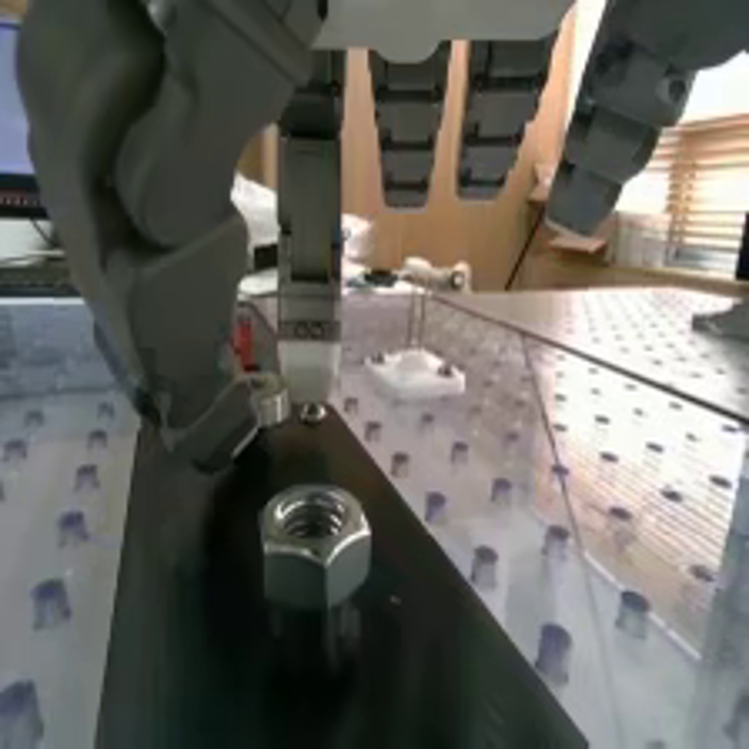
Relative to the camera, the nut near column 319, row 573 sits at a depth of 7 cm.
